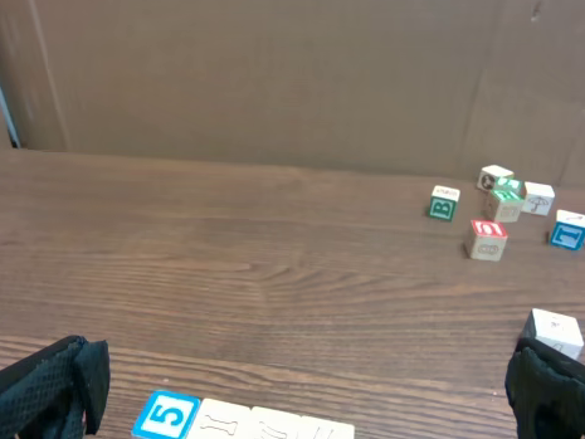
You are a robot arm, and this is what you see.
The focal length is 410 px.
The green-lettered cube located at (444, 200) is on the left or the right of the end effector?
right
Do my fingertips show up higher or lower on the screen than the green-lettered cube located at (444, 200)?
lower
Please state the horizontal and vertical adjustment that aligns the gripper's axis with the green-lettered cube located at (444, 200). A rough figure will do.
right: 7 in / down: 5 in
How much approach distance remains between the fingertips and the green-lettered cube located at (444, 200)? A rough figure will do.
15 in
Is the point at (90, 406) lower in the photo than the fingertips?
yes
